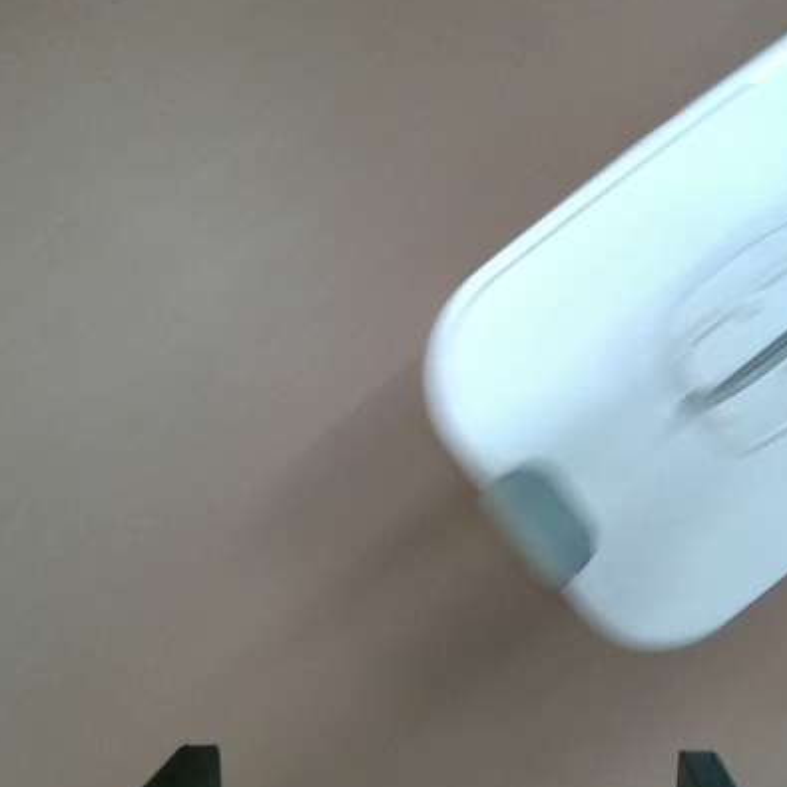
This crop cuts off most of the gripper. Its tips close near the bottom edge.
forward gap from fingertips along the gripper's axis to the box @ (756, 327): 25cm
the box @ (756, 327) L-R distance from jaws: Right: 14cm
